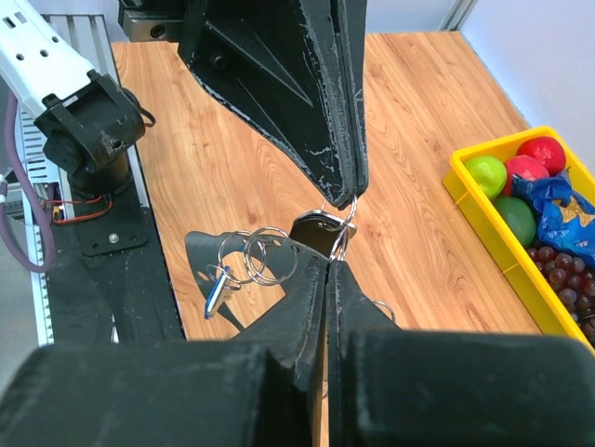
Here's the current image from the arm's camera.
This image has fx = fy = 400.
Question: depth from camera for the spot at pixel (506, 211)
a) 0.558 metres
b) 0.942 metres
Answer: a) 0.558 metres

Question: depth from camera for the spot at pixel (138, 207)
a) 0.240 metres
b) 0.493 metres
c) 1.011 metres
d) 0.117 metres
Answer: b) 0.493 metres

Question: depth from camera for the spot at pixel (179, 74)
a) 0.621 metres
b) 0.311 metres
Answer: a) 0.621 metres

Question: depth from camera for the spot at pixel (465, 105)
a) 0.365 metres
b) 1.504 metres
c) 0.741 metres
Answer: c) 0.741 metres

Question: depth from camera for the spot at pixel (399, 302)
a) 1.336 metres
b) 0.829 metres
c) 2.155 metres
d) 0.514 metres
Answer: d) 0.514 metres

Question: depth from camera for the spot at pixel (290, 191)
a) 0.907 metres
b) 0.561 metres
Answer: b) 0.561 metres

